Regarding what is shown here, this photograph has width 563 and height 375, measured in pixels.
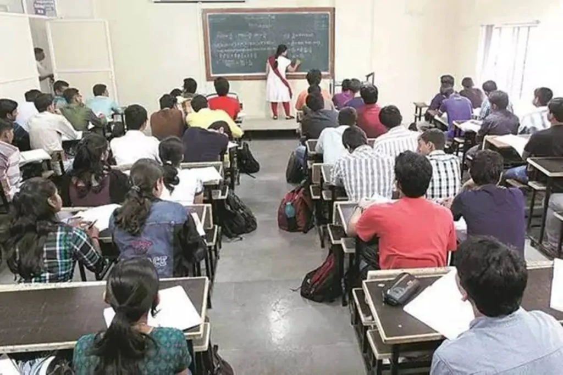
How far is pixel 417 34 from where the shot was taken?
27.2 ft

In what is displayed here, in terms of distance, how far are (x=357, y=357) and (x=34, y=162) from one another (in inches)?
135

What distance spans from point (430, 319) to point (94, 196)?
2380 mm

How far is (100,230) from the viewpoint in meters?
2.73

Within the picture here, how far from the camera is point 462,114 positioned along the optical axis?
584 centimetres

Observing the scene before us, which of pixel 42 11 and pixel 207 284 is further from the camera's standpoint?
pixel 42 11

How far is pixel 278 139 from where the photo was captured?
799 cm

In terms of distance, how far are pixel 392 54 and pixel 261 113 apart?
252 cm

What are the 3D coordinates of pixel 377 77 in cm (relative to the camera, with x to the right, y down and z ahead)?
(171, -195, 850)

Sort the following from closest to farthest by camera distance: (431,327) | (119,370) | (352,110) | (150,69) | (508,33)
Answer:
1. (119,370)
2. (431,327)
3. (352,110)
4. (508,33)
5. (150,69)

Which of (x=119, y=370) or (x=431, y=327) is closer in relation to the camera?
(x=119, y=370)

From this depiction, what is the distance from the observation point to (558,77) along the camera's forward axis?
527cm

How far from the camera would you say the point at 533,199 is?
4258 mm

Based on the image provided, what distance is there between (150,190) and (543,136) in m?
3.17

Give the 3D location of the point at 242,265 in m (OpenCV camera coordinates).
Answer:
(-0.31, 0.62, 3.79)

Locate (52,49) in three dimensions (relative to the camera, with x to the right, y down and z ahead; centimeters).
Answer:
(-370, -223, 772)

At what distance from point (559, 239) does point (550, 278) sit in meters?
1.98

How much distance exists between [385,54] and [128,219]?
710 cm

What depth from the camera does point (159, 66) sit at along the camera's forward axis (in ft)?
27.2

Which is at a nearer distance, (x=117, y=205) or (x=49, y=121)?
(x=117, y=205)

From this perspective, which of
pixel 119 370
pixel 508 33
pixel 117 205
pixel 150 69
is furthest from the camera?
pixel 150 69

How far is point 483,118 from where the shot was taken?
18.3 ft

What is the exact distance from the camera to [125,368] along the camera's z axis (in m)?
1.39
